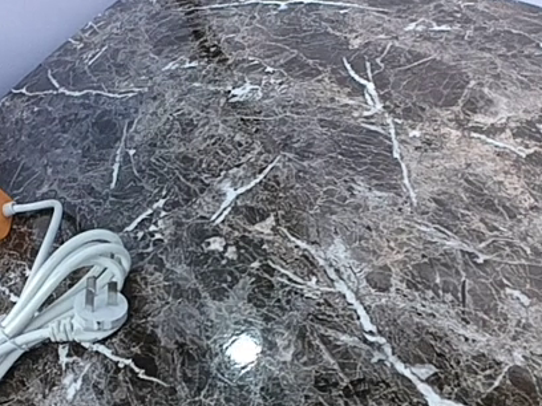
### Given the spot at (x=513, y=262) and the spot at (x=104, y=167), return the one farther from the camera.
The spot at (x=104, y=167) is the more distant one.

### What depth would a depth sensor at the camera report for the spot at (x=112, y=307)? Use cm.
26.5 centimetres, roughly.

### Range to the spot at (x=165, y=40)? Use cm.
Close to 50.7 centimetres.

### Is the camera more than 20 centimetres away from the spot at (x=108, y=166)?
yes

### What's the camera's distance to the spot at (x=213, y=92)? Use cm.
Roughly 41.0 centimetres from the viewpoint.

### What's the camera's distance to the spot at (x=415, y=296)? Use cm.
Estimated at 24.1 centimetres.

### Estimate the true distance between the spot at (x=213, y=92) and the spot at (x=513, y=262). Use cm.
Around 29.1 centimetres.

